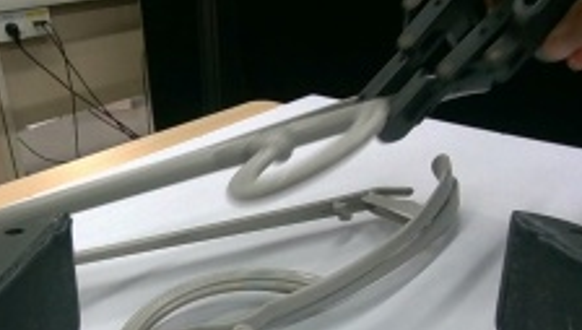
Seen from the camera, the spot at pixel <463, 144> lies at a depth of 0.587 meters.
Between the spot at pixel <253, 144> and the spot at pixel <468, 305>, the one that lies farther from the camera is the spot at pixel <468, 305>.
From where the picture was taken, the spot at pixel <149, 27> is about 1.504 meters away.
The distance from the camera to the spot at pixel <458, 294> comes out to 0.349 meters.
